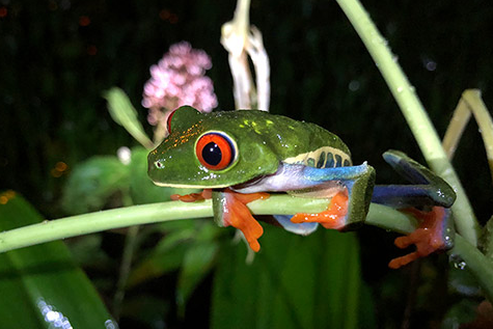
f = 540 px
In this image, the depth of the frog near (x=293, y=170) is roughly 5.6 inches.
